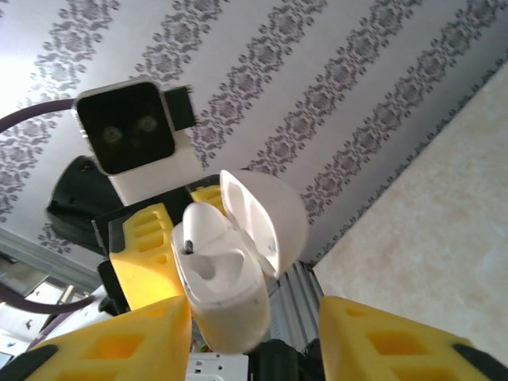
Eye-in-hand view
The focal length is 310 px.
Toward the charging case at (226, 294), the lid must move in the image in this vertical direction: down.
the on-screen vertical direction for getting the charging case at (226, 294) to the earbud is up
